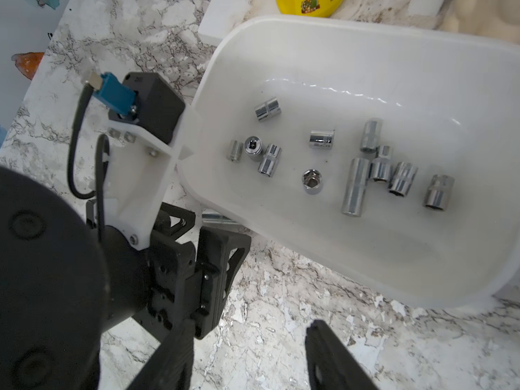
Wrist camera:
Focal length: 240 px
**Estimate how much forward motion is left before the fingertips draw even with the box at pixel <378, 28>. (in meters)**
0.142 m.

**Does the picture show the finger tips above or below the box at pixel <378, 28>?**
Below.

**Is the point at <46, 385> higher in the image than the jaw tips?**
No.

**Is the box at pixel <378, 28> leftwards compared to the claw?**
No.

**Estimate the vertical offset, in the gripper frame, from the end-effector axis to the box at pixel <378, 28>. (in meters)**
Up by 0.117 m.

